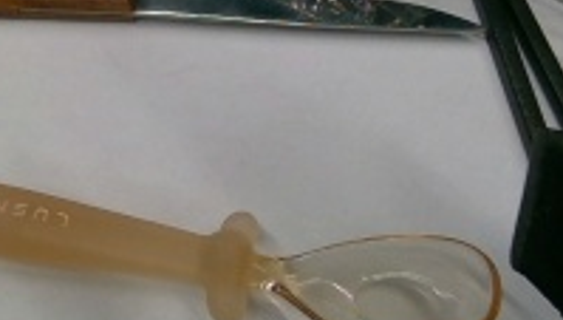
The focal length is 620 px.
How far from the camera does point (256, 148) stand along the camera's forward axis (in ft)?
0.560

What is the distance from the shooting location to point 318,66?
189mm

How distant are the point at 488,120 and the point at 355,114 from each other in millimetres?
35

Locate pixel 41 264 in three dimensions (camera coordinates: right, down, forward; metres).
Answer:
(-0.059, 0.026, 0.147)

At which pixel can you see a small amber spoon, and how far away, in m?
(207, 256), 0.141 m

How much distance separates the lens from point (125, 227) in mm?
142

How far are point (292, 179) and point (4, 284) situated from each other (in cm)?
7.8

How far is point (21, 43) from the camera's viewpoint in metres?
0.188

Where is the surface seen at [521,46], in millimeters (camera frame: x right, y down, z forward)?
(69, -34, 196)

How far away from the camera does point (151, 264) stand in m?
0.139

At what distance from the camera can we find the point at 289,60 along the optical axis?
0.190 m

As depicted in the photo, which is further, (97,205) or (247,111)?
(247,111)

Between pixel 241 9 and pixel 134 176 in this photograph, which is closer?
pixel 134 176

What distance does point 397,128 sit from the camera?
0.582 ft

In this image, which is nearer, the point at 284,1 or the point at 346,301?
the point at 346,301

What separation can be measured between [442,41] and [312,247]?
8.2 centimetres

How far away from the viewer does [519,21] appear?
0.199 meters

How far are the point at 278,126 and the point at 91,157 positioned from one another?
0.174 feet
